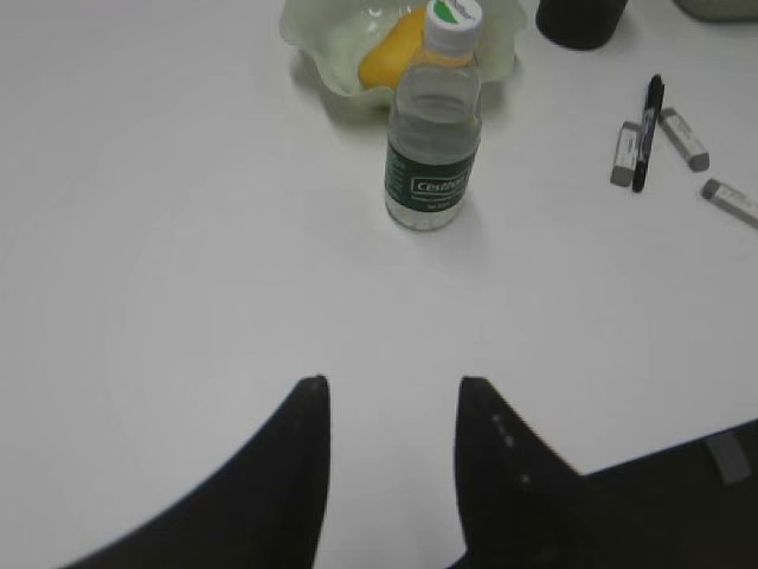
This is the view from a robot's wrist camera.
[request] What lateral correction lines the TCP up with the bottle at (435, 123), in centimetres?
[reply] right: 3.0 cm
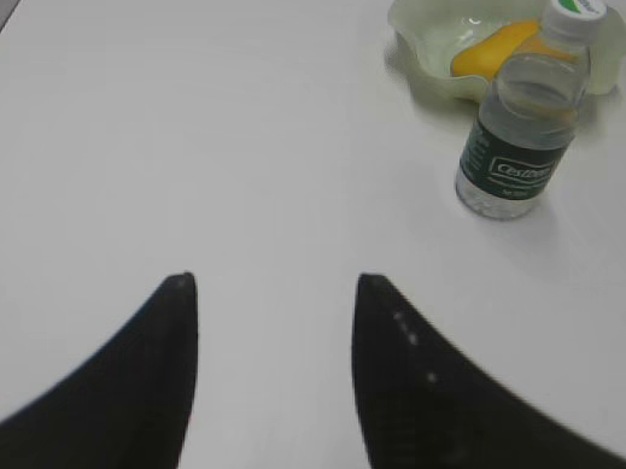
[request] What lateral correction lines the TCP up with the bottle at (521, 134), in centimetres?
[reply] right: 16.5 cm
